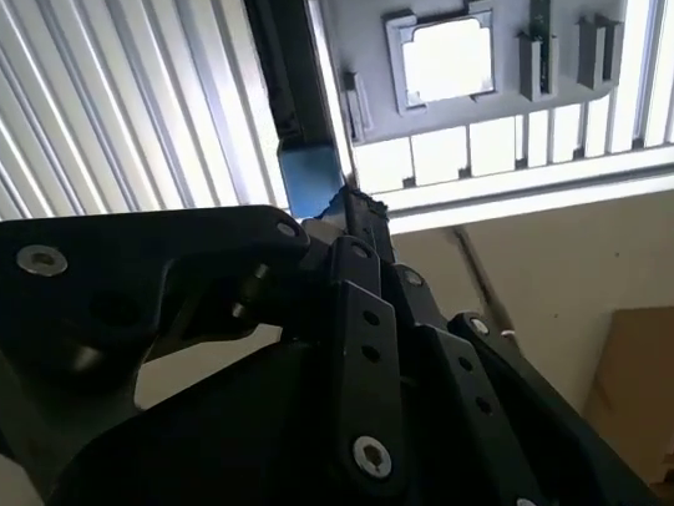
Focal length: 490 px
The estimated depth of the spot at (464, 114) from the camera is 314 mm.
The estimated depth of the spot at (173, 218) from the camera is 92 mm.
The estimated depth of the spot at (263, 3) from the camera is 148 mm.
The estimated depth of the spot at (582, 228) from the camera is 1300 mm.
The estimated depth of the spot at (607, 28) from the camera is 268 mm.
